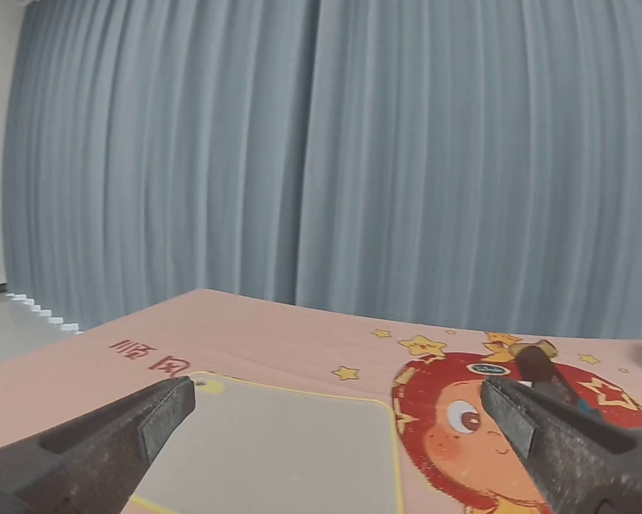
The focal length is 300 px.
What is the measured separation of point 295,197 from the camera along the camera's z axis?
45.51 inches

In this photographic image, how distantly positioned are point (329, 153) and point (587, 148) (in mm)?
947

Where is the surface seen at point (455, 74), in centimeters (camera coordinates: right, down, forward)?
(48.2, -64.6, 92.0)

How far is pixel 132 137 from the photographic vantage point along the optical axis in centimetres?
137.0

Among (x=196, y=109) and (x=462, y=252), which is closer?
(x=462, y=252)

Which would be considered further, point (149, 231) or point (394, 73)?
point (149, 231)

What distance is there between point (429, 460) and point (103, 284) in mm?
1951

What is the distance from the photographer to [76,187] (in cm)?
157.0

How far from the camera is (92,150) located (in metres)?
1.478

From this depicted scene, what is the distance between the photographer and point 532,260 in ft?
3.093

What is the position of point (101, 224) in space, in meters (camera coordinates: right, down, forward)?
(-1.268, -0.170, 1.528)

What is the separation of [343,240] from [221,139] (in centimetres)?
68.4

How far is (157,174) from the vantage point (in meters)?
1.359

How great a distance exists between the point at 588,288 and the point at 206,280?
1.590 m

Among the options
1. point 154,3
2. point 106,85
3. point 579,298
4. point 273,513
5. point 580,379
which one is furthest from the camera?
point 106,85

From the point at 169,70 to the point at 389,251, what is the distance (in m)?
1.359

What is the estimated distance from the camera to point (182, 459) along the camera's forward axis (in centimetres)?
23.5

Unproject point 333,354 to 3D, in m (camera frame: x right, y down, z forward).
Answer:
(0.019, 0.154, 0.470)

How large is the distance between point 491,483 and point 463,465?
1.28 inches

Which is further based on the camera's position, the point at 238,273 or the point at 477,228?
the point at 238,273

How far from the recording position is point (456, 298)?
1.046 metres

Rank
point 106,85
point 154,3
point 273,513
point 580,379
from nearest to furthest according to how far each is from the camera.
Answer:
point 273,513, point 580,379, point 154,3, point 106,85

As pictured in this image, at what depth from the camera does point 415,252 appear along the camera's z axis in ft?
3.463
